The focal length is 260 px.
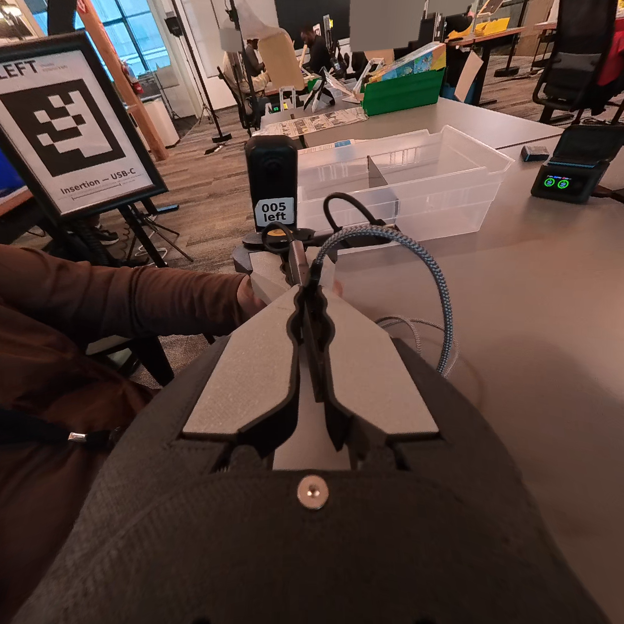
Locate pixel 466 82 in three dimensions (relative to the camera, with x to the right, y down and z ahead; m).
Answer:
(1.950, -2.887, 3.296)

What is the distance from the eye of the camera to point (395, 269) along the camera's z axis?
0.381m

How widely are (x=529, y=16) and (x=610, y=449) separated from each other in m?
6.826

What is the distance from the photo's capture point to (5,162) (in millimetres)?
1230

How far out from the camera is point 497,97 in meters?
3.713

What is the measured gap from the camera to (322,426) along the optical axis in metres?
0.244

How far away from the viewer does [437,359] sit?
0.272 metres

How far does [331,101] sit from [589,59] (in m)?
1.750

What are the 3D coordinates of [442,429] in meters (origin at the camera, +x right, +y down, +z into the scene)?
(0.033, 0.029, 0.065)

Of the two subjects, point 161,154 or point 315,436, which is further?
point 161,154

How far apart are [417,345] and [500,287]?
144mm

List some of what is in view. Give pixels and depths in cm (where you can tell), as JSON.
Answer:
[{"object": "braided usb-c cable", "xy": [447, 307]}, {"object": "framed marker sign", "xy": [67, 128], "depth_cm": 54.9}, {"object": "clear plastic bin", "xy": [422, 189]}]

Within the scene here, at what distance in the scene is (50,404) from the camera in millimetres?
289

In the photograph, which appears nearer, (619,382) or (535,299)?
(619,382)

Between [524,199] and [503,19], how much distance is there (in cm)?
459.3

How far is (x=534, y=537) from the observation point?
0.156 feet

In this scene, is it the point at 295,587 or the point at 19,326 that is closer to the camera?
the point at 295,587

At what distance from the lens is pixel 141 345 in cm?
51.4
